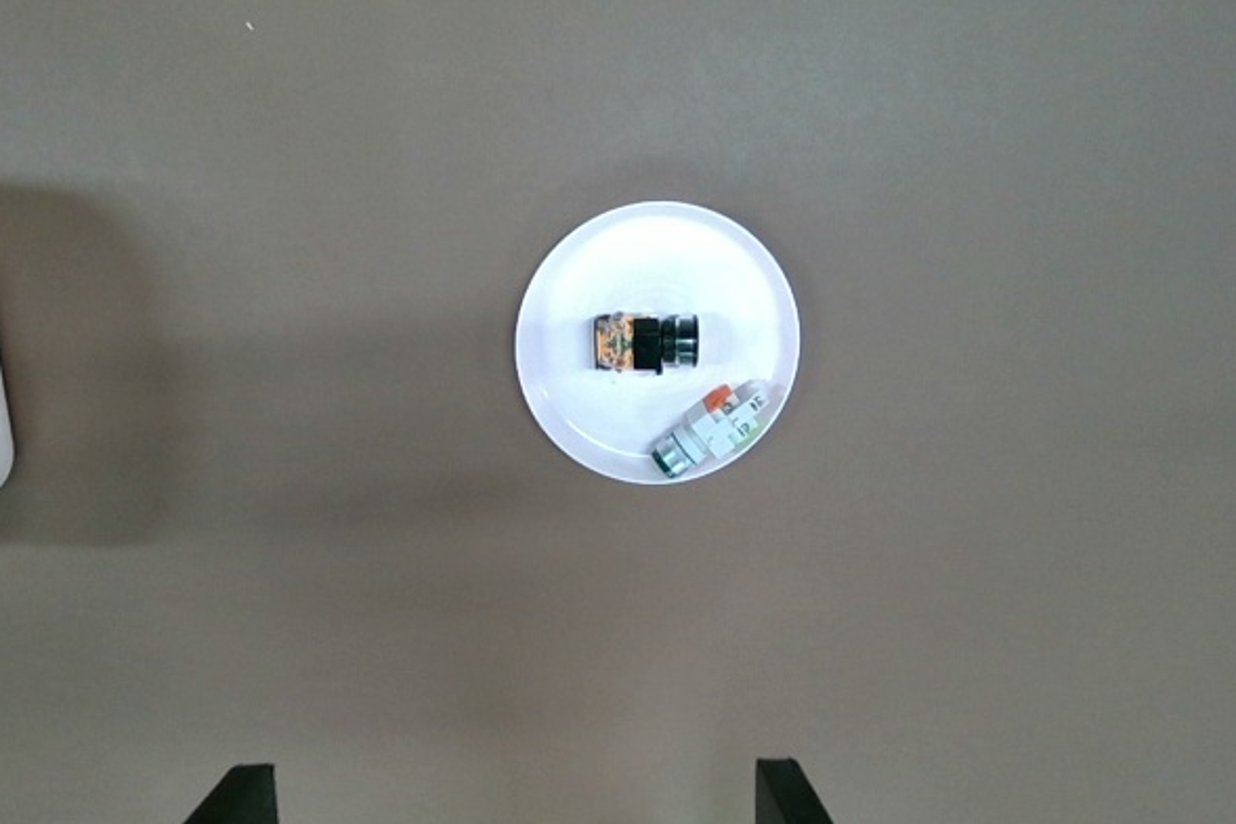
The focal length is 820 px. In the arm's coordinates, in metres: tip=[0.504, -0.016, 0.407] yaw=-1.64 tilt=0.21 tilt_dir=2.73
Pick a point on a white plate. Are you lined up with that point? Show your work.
White plate: pixel (659, 258)
Where the gripper would land: (589, 383)
Offset right in the image ~ 0.045 m
Offset up in the image ~ 0.081 m
Image right, in the arm's axes = (cos(yaw), sin(yaw)) = (cos(-1.64), sin(-1.64)) = (-0.069, -0.998)
Image up, in the arm's axes = (-sin(yaw), cos(yaw)) = (0.998, -0.069)
Move = offset right * image right + offset up * image up = 0.045 * (-0.069, -0.998) + 0.081 * (0.998, -0.069) = (0.078, -0.050) m
New position = tip + move = (0.504, -0.016) + (0.078, -0.050) = (0.582, -0.066) m
Distance to move = sqrt(0.078**2 + (-0.050)**2) = 0.093 m
Lined up (within 0.02 m)? 0.093 >= 0.02, so no
